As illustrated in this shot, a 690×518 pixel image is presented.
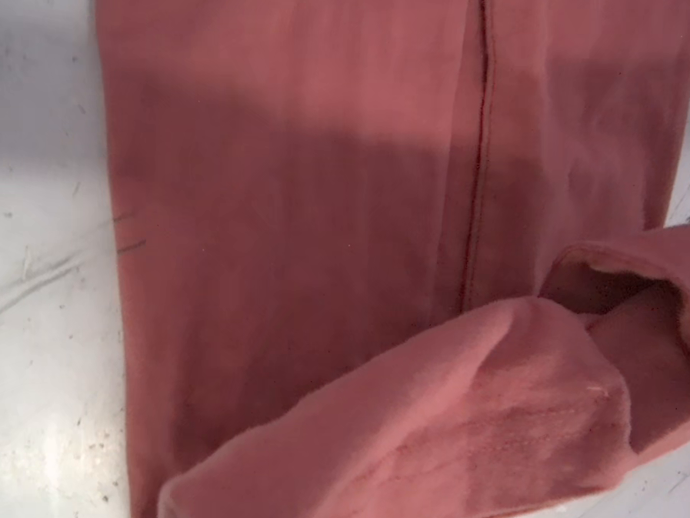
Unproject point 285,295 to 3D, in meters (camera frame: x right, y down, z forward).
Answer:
(-0.022, 0.012, 0.180)

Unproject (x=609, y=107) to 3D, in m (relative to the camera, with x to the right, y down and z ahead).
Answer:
(0.107, -0.058, 0.241)

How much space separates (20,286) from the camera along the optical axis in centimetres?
14.4

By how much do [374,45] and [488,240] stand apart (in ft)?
0.27

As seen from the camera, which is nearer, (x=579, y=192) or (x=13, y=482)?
(x=13, y=482)

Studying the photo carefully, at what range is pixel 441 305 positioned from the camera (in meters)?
0.21

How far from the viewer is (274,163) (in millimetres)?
171

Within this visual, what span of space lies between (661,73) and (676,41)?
1.3cm

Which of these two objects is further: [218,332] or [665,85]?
[665,85]

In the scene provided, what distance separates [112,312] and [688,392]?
184mm

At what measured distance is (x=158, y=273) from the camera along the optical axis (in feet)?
0.53

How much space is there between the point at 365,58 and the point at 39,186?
110 mm

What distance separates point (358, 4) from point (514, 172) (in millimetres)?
84

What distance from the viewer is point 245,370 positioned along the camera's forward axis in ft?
0.58

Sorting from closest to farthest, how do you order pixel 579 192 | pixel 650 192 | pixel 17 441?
1. pixel 17 441
2. pixel 579 192
3. pixel 650 192

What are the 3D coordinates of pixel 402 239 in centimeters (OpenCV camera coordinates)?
(1.9, -0.6, 19.7)

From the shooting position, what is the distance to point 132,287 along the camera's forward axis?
0.516ft

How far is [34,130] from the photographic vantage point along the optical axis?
0.14 m

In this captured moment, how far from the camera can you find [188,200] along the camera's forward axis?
0.16 meters

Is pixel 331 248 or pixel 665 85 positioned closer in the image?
pixel 331 248

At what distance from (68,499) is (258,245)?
10.6 cm

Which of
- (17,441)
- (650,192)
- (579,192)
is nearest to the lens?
(17,441)

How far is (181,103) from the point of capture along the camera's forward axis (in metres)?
0.15
